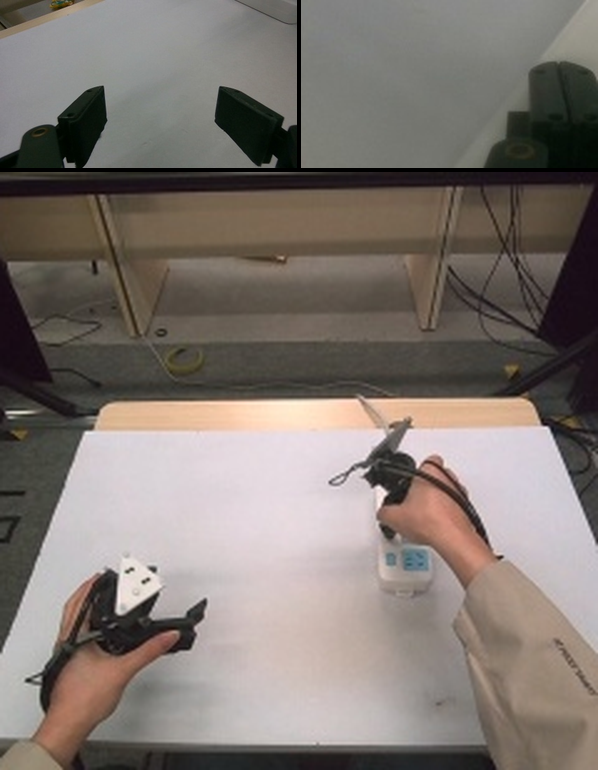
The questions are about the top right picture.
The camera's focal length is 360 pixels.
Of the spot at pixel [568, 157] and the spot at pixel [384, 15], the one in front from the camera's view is the spot at pixel [568, 157].
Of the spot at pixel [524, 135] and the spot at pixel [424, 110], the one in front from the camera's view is the spot at pixel [524, 135].
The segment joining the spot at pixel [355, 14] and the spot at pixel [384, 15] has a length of 12 millimetres.
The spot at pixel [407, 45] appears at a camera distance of 147 millimetres.
